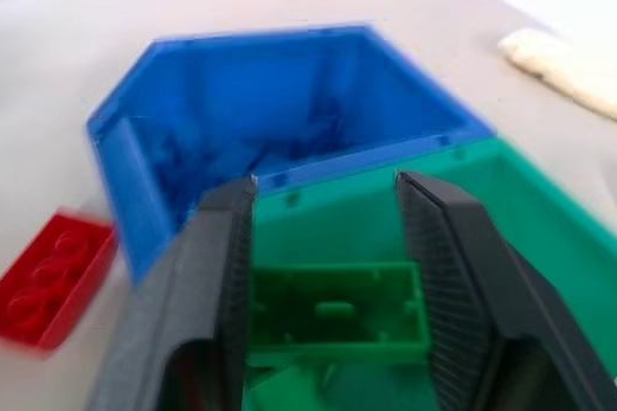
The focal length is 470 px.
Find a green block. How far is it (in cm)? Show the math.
Position in the image: (335, 313)
Opposite edges: (336, 265), (338, 360)
Size in pixels = √((338 - 336)² + (360 - 265)²) = 95 px
Actual size ≈ 1.6 cm
Distance = focal length × actual size / size in pixels = 470 × 1.6 / 95 = 7.9 cm
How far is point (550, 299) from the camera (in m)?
0.062
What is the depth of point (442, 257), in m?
0.074
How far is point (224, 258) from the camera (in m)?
0.068
